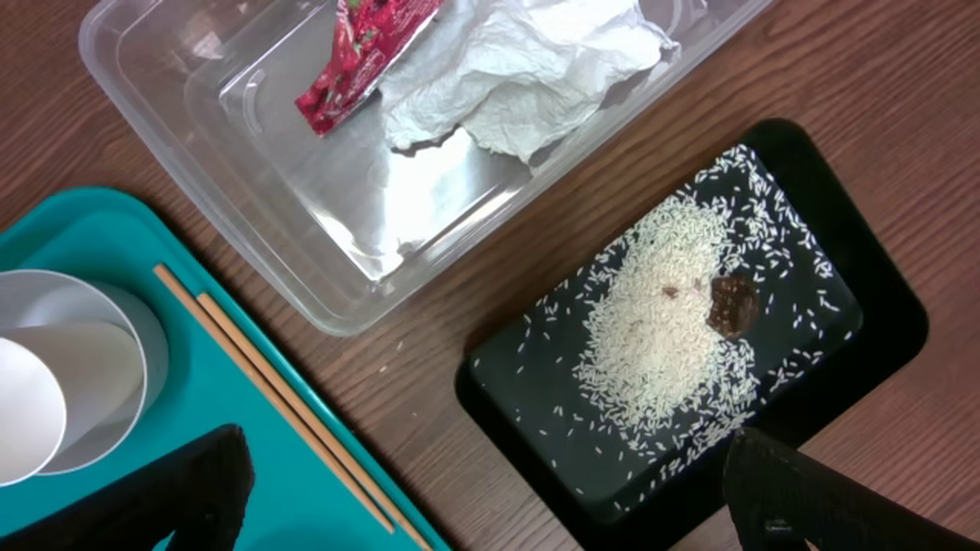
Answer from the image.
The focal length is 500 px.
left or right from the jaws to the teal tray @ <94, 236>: left
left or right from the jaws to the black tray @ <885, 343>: right
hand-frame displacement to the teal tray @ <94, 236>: left by 256 mm, then down by 40 mm, then forward by 227 mm
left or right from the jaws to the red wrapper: left
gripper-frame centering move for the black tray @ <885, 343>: right by 279 mm, then down by 117 mm
